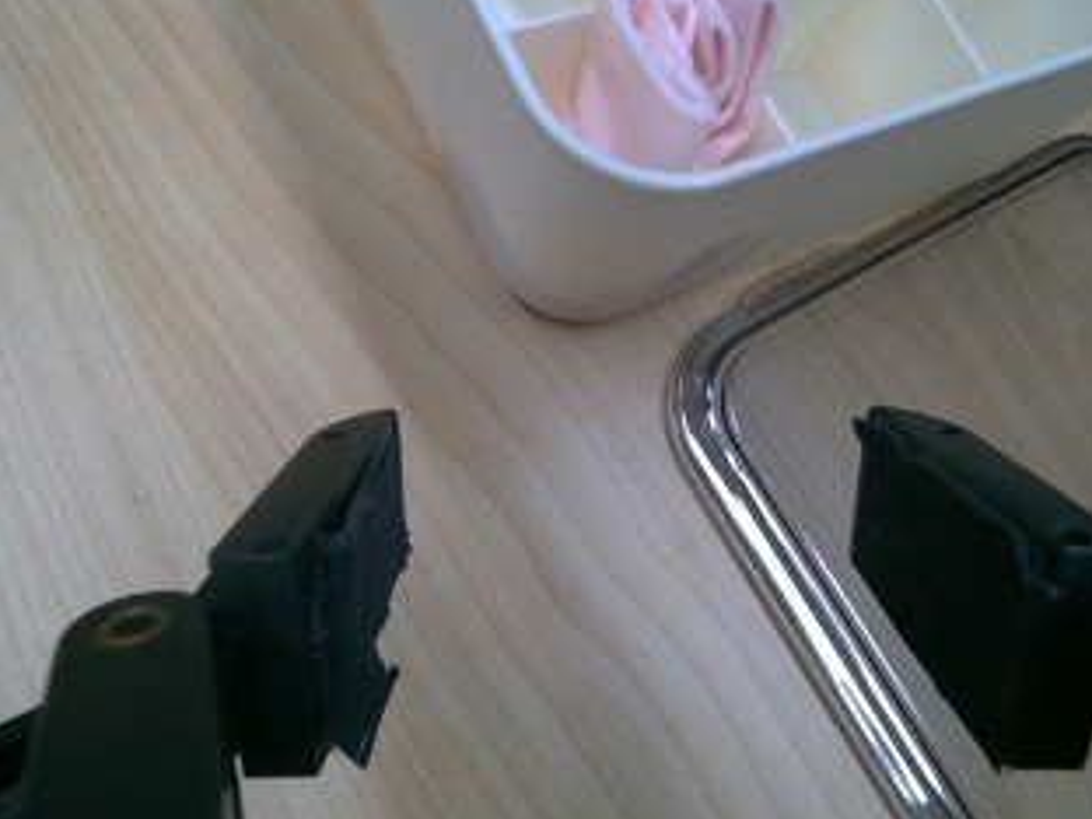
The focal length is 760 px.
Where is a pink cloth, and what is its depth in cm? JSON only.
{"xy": [684, 40], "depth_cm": 16.2}
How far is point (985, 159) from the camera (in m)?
0.210
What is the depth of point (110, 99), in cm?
19.1
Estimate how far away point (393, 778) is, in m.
0.162
